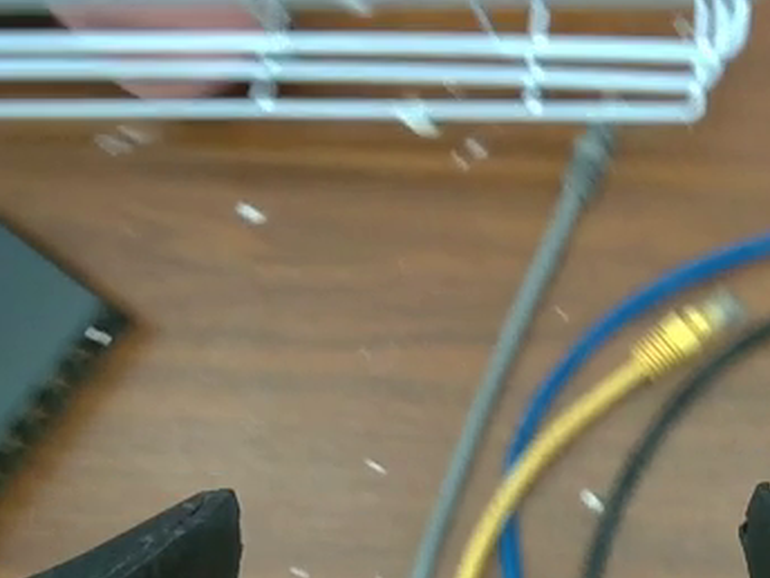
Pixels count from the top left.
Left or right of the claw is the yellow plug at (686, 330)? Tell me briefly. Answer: Going by the photo, right.
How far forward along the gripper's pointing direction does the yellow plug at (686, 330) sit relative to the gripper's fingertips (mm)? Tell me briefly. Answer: 138 millimetres or so.
